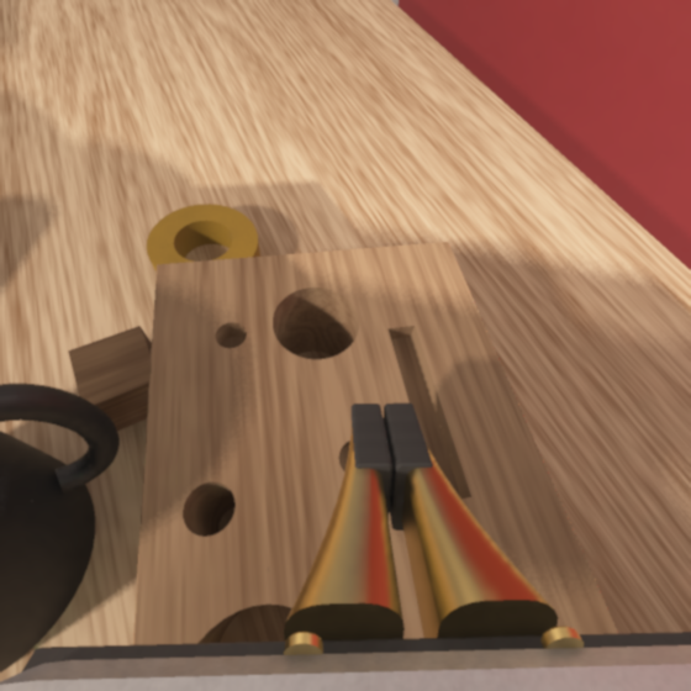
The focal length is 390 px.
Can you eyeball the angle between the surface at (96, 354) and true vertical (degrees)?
90
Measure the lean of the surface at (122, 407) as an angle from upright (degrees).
0
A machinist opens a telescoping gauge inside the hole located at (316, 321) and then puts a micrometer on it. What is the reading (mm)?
35
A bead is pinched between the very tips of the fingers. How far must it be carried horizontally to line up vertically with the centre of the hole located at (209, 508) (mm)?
53
